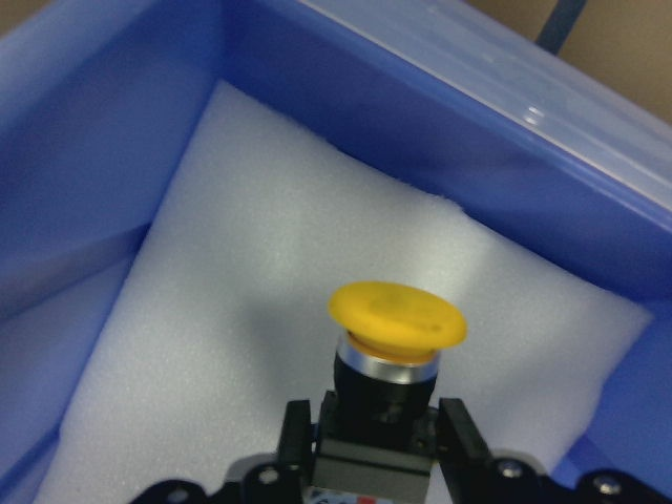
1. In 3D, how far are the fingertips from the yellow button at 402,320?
4.7 cm
